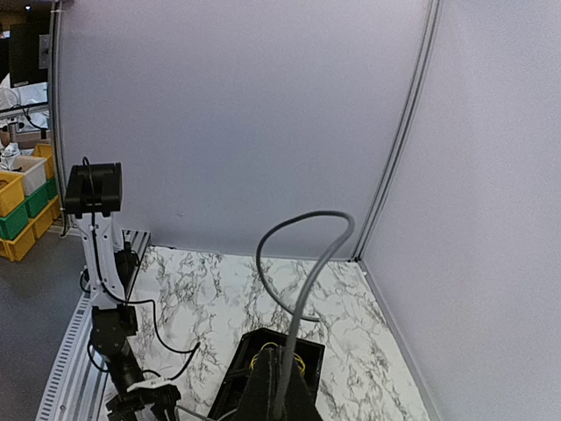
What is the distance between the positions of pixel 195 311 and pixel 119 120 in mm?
558

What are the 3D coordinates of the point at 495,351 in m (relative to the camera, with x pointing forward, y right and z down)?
(0.432, 0.432, 0.278)

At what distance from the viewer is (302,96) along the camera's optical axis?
78.9 cm

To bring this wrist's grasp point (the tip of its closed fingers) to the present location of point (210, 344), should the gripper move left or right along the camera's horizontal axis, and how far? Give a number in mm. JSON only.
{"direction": "left", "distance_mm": 143}

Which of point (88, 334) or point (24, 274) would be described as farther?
point (24, 274)

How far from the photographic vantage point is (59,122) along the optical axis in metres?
0.711

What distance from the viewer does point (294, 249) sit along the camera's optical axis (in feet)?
3.431

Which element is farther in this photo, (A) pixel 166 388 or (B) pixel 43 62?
(B) pixel 43 62

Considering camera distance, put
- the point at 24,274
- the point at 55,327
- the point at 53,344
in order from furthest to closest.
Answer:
the point at 24,274
the point at 55,327
the point at 53,344

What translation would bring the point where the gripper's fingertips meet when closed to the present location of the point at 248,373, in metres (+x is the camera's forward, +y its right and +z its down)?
(0.409, -0.047, 0.253)

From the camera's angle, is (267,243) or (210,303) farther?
(267,243)

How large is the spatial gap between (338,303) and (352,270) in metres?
0.177

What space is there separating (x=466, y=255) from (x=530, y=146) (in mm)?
273

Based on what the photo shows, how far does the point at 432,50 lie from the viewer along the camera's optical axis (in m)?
0.717

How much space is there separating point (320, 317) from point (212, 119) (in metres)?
0.608

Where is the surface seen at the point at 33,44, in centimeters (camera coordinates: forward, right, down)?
(63.8, -74.7, -51.0)

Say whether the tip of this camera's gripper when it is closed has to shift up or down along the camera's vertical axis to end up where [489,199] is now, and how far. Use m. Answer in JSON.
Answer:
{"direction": "up", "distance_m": 0.070}

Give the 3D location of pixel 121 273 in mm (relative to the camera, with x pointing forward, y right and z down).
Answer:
(704, -393, 168)

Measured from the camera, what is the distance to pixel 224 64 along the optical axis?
721mm

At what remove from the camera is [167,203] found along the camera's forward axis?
2.945 feet

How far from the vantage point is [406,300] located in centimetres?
75.9

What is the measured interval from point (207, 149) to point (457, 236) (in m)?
0.690

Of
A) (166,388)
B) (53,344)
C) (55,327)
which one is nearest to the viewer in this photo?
(166,388)

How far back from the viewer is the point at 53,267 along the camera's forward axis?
27.53 inches

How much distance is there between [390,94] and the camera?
811 millimetres

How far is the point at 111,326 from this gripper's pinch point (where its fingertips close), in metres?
0.410

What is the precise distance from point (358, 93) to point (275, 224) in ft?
1.596
